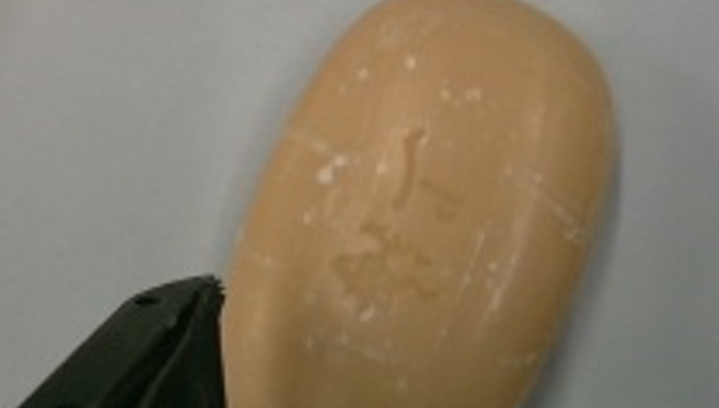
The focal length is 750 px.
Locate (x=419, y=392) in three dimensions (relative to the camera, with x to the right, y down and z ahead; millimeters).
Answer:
(10, 30, 116)

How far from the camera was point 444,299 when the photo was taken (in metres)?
0.117

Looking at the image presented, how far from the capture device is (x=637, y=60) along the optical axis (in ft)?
0.489

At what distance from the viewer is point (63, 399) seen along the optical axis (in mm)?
69

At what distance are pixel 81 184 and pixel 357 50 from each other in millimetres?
67

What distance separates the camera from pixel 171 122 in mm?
158

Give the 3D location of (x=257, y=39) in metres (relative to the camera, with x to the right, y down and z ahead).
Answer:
(-0.021, -0.033, 0.160)

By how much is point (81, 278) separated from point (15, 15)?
2.29 inches

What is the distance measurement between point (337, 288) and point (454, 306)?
19 mm

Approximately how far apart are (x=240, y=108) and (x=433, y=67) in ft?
0.164

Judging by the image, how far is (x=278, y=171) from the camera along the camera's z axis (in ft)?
0.420

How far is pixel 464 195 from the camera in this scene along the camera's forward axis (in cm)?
11.9

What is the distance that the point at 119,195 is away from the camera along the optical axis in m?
0.156

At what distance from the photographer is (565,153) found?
0.396 ft

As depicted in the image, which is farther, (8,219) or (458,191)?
(8,219)

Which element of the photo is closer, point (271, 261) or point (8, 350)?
point (271, 261)
